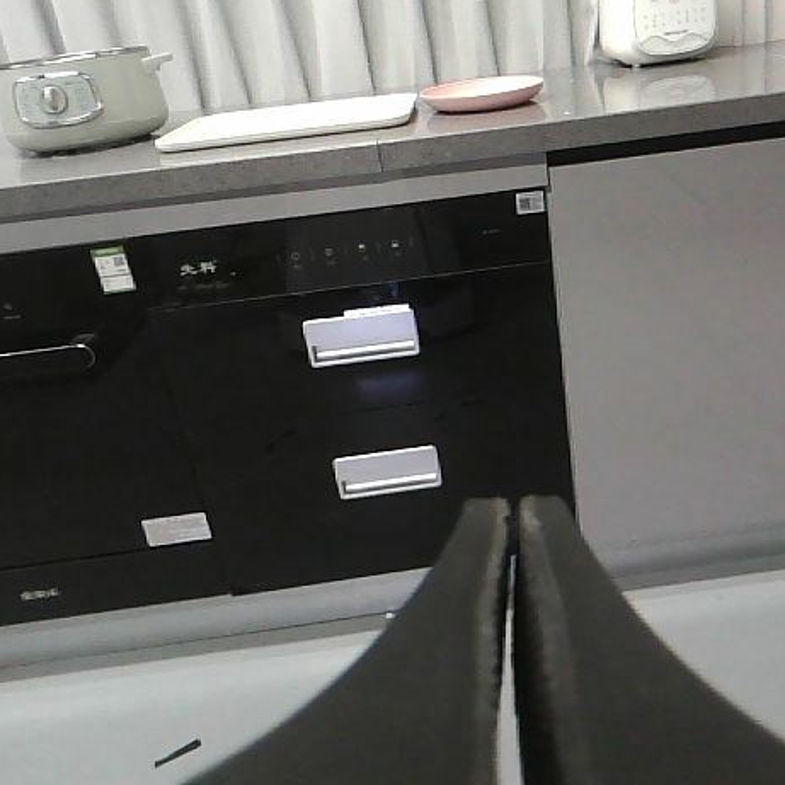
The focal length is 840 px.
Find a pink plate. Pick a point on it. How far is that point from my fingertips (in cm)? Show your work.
Where the fingertips would meet: pixel (516, 562), depth ≈ 12.0 cm
Pink plate: pixel (494, 91), depth ≈ 137.3 cm
Ahead = object depth - fingertip depth = 137.3 - 12.0 = 125.3 cm
Right of the fingertips ≈ -3.4 cm
Down from the fingertips ≈ -45.7 cm
Distance = sqrt(ahead^2 + right^2 + down^2) = sqrt(125.3^2 + (-3.4)^2 + (-45.7)^2) = 133.4 cm
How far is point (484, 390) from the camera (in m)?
1.316
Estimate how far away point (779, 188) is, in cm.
120.8
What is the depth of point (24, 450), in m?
1.284
